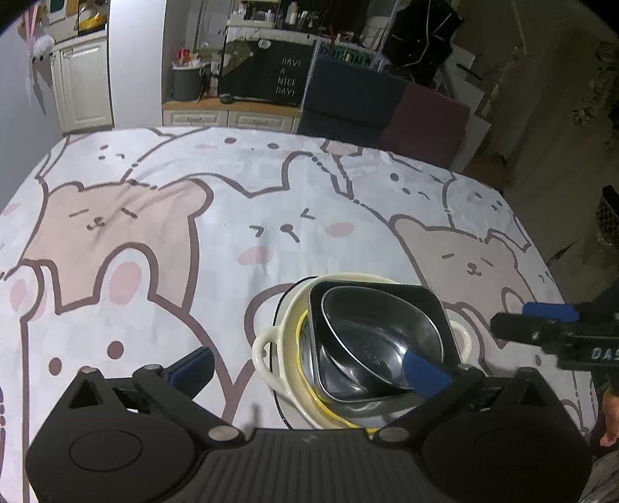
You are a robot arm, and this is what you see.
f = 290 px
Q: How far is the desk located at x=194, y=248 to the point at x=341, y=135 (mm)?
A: Straight line: 1054 mm.
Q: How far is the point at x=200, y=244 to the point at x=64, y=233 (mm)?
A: Straight line: 223 mm.
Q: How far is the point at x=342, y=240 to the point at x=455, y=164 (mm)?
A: Straight line: 2446 mm.
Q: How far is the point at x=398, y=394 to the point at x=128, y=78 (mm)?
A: Straight line: 2311 mm.
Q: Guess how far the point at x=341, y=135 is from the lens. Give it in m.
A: The depth is 1.156 m.
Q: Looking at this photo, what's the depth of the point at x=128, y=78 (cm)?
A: Roughly 133.9 cm.
